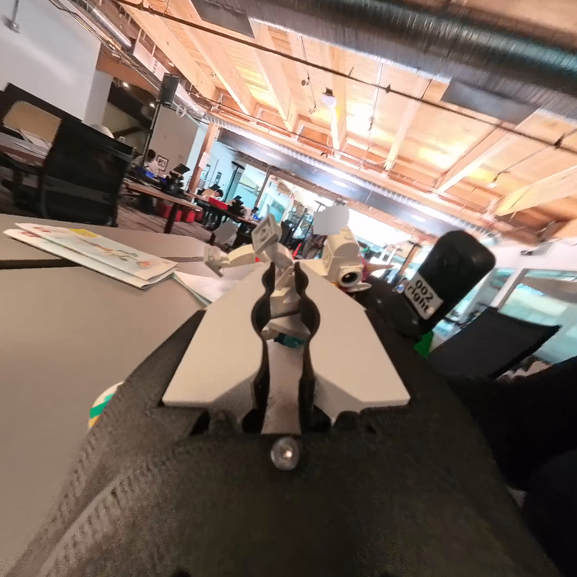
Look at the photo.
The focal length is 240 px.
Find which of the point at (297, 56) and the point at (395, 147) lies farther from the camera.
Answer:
point at (395, 147)
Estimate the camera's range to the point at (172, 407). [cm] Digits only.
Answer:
6
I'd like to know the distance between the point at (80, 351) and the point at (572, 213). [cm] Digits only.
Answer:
642
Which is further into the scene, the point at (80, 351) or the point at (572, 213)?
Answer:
point at (572, 213)
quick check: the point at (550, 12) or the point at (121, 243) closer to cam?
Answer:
point at (121, 243)
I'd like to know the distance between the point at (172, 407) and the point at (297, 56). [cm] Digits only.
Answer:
514
